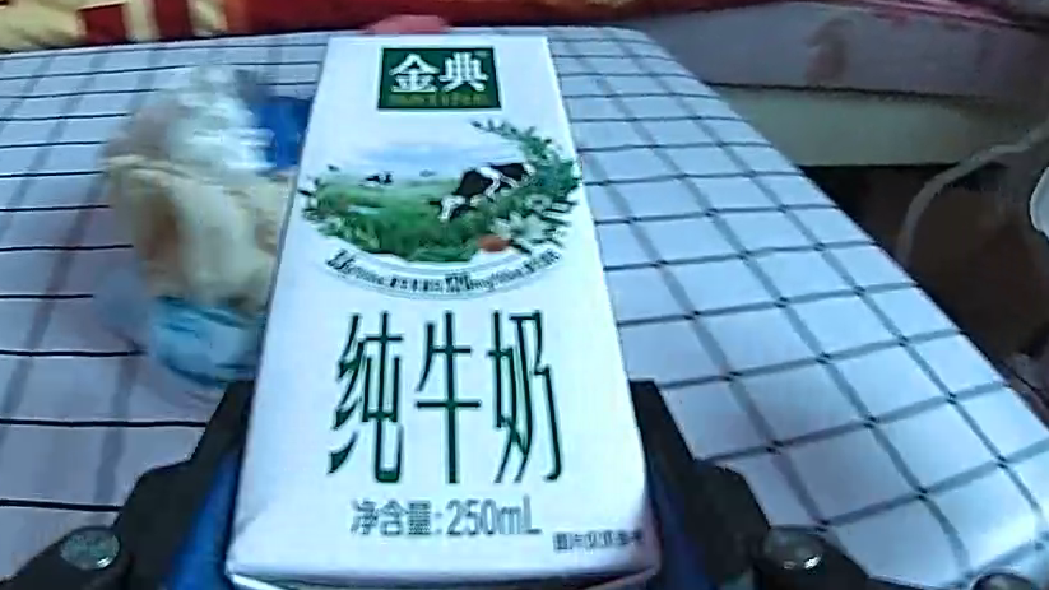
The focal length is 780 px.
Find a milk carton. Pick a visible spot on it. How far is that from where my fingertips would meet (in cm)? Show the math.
Where the fingertips would meet: pixel (435, 403), depth ≈ 13.1 cm
Milk carton: pixel (442, 473), depth ≈ 9.3 cm
Ahead = object depth - fingertip depth = 9.3 - 13.1 = -3.8 cm
Right of the fingertips ≈ 0.1 cm
Down from the fingertips ≈ -0.1 cm
Straight-line distance = sqrt(ahead^2 + right^2 + down^2) = sqrt((-3.8)^2 + 0.1^2 + (-0.1)^2) = 3.8 cm
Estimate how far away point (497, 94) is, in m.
0.16
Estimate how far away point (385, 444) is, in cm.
9.7
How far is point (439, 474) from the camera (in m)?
0.09
